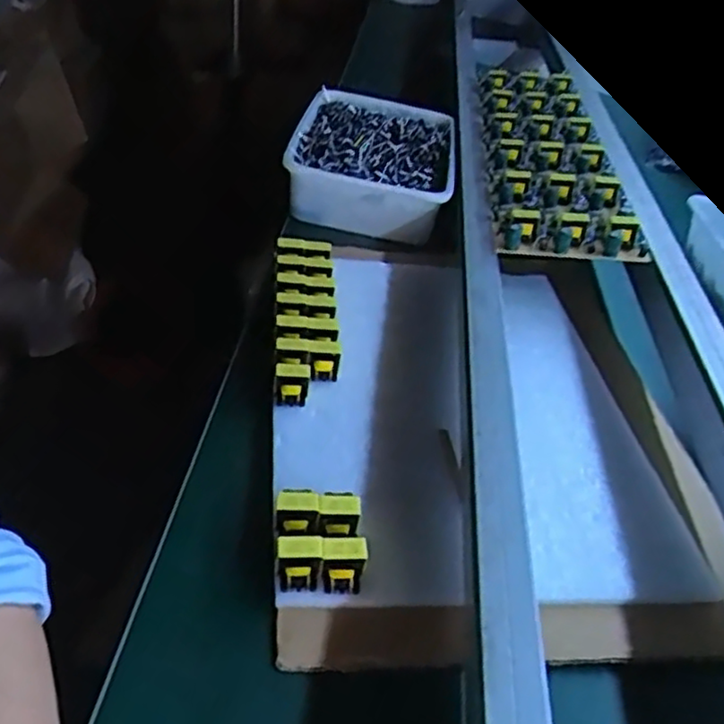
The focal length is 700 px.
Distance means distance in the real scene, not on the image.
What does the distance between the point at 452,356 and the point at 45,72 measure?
144.4 cm

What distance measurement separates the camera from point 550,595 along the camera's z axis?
335 mm

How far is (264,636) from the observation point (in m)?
0.309

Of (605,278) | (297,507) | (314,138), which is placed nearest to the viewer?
(297,507)

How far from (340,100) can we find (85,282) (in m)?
1.044

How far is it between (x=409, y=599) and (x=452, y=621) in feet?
0.072

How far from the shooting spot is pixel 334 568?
314 mm

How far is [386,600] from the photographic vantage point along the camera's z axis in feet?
1.066

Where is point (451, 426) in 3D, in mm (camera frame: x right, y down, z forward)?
(53, 38, 412)

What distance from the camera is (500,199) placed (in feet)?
1.907

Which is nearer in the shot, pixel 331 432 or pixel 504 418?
pixel 504 418

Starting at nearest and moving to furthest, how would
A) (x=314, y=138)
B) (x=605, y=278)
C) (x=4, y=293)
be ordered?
(x=605, y=278), (x=314, y=138), (x=4, y=293)

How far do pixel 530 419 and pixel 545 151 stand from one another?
0.330 metres

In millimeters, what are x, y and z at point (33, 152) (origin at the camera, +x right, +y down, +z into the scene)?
(-743, -473, 1578)

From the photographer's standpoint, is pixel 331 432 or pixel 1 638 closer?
pixel 1 638

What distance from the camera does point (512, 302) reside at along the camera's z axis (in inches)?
21.59

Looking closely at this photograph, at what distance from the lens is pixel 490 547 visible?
0.291 metres

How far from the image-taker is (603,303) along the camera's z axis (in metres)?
0.523

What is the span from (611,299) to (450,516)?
255mm

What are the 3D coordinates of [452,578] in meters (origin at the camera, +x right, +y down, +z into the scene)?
(0.043, 0.103, 0.332)

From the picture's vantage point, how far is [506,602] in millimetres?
270

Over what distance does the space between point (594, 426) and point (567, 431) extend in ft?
0.079

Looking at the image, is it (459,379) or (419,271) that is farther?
(419,271)
